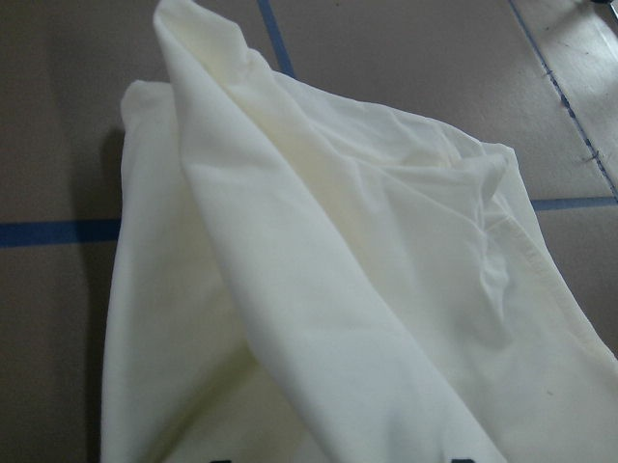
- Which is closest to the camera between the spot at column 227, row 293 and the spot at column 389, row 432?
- The spot at column 389, row 432.
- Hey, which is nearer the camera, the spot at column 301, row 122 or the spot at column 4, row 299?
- The spot at column 4, row 299.
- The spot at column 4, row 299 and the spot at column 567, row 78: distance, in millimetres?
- 627 mm.
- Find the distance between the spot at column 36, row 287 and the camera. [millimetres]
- 165 mm.
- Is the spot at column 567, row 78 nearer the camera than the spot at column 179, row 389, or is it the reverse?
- The spot at column 179, row 389.
